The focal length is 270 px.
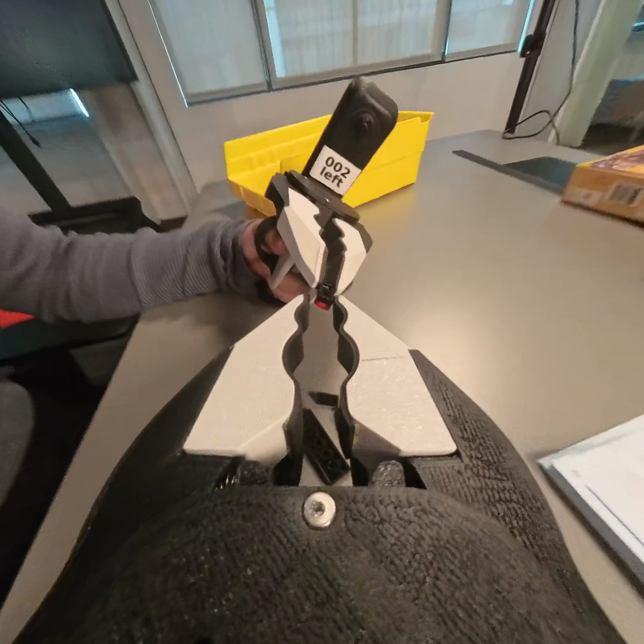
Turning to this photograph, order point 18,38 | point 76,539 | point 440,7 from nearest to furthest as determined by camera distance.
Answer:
point 76,539
point 18,38
point 440,7

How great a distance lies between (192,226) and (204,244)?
230 millimetres

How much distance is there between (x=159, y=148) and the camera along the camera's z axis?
85.50 inches

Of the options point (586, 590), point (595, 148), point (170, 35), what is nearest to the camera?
point (586, 590)

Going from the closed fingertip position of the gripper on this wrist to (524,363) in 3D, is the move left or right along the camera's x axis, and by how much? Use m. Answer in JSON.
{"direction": "right", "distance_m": 0.152}

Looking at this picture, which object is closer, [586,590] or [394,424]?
[586,590]

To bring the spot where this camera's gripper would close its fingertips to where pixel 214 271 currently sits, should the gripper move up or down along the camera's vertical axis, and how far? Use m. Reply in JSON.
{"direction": "up", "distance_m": 0.040}

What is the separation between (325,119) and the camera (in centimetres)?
53.3

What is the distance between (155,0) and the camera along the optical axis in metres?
1.885

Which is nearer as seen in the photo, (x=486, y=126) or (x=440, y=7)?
(x=440, y=7)

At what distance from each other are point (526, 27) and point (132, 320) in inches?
148.27

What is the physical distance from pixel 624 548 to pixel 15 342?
0.680m

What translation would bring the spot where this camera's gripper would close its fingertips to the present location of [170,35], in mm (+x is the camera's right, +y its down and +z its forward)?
(-1121, -2106, 1843)

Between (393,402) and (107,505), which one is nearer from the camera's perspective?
(107,505)

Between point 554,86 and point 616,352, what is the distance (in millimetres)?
3561

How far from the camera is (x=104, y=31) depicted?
947 millimetres

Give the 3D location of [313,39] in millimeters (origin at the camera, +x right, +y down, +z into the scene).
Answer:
(-71, -2250, 2151)

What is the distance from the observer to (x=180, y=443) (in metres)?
0.066

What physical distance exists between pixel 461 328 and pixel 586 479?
123 mm

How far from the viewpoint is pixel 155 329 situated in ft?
0.942

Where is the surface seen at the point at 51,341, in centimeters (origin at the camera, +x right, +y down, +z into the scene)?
(-41.0, 3.0, 41.0)

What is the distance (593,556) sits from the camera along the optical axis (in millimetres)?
125

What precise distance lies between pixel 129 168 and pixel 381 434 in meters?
2.937

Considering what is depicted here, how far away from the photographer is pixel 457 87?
97.63 inches

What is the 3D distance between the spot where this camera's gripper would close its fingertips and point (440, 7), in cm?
337.2

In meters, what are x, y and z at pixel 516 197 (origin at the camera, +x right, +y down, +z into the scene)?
(0.291, -0.187, 0.405)

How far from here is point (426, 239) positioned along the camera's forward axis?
0.350 meters
